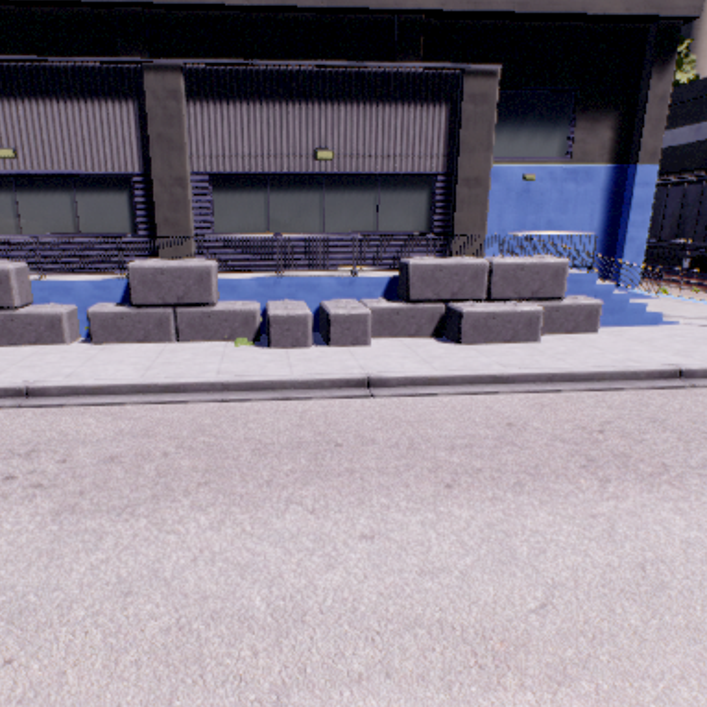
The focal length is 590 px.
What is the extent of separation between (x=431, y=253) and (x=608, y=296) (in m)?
4.94

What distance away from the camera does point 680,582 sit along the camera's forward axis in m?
5.03

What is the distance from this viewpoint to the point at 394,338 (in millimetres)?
14625

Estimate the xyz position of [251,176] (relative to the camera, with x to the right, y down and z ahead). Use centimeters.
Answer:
(-273, -459, 1608)

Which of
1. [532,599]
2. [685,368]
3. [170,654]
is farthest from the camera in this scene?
[685,368]

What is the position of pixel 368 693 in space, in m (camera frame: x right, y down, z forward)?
(0.10, 2.21, 3.63)

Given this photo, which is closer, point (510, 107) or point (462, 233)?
point (462, 233)

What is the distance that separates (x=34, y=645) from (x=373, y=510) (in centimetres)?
342

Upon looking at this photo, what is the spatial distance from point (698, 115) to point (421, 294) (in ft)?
113

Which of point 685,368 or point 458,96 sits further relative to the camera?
point 458,96

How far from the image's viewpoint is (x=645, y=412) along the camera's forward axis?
9843 mm

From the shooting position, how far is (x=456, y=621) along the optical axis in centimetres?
439

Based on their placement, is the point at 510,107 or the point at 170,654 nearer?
the point at 170,654

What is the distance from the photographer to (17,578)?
472cm

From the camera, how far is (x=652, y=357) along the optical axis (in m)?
12.8

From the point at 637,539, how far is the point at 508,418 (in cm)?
379

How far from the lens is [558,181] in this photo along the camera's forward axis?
25.9m

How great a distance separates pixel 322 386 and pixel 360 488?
4.11 m

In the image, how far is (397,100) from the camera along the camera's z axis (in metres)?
16.3

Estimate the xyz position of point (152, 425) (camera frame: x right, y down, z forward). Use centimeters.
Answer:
(-308, 112, 876)

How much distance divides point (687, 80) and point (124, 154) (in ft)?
148

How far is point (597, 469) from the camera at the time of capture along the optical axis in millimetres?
7434

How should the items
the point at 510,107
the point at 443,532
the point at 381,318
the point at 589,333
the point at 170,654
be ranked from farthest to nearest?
the point at 510,107 → the point at 589,333 → the point at 381,318 → the point at 443,532 → the point at 170,654
